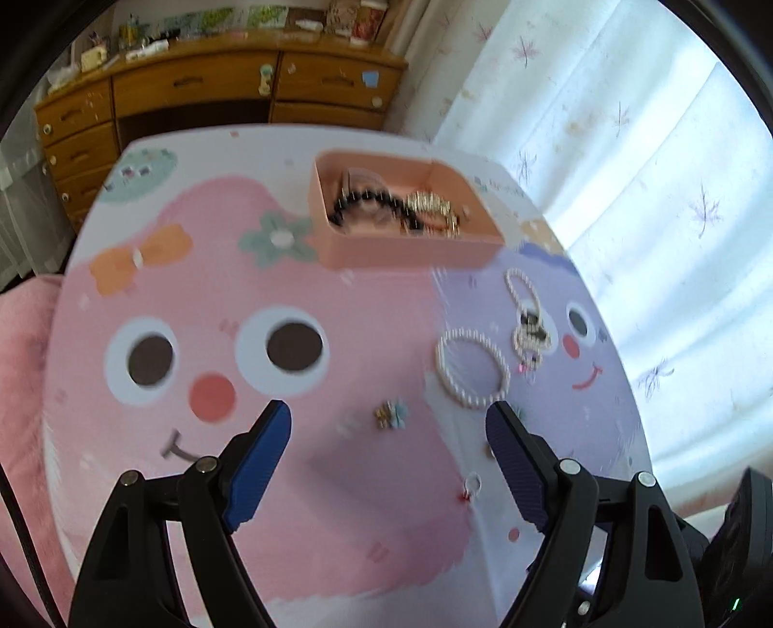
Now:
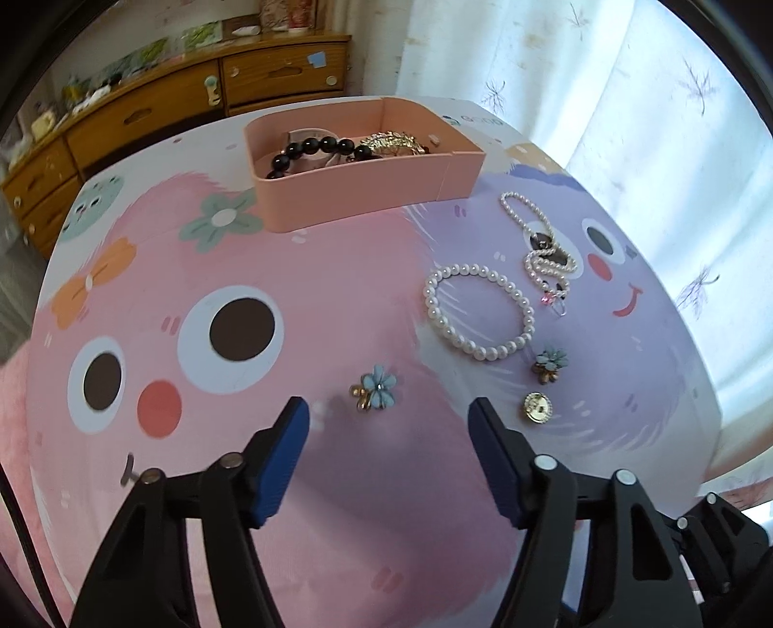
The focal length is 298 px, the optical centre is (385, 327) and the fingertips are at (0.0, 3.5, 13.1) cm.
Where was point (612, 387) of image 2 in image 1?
[558, 444]
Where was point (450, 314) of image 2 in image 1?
[451, 367]
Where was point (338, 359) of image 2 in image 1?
[368, 387]
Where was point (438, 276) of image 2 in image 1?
[447, 335]
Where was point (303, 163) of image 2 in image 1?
[357, 207]
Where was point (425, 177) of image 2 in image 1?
[455, 253]
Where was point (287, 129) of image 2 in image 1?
[346, 166]
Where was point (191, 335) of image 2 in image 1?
[248, 341]
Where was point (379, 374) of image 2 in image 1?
[397, 404]
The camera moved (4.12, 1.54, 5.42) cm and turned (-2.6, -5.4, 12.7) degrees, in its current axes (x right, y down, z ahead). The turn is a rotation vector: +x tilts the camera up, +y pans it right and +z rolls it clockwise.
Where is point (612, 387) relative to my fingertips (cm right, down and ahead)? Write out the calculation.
Match in image 1: (558, 444)
Lens distortion: too large to triangulate
Estimated depth: about 17.1 cm
Right of the camera: about 17.0 cm
Down from the camera: about 4.4 cm
Offset = (right, down, depth) - fingertips = (17.0, 4.4, 17.1) - (0.0, 3.5, 13.1) = (17.0, 0.9, 4.0) cm
Between the fingers? no
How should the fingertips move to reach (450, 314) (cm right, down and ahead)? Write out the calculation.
Match in image 1: (451, 367)
Lens distortion: small
Without the rotation = (451, 367) rotated by (2.6, 5.4, -12.7) degrees = (487, 335)
Parallax in x = 487 - 450 = 37 px
Pixels from centre = 487 - 385 = 102 px
Depth = (focal length * move right - pixels from centre * move ahead) / parallax = (298 * 4.12 - 102 * 5.42) / 37 = (1227.76 - 552.84) / 37 = 674.92 / 37 = 18.2 cm
Right of the camera = (x - centre x) * depth / focal length = (450 - 385) * 18.2 / 298 = 4.0 cm
Down from the camera = (y - centre y) * depth / focal length = (314 - 327) * 18.2 / 298 = -0.8 cm
Offset = (right, down, depth) - fingertips = (4.0, -0.8, 18.2) - (0.0, 3.5, 13.1) = (4.0, -4.3, 5.1) cm
Between the fingers? no
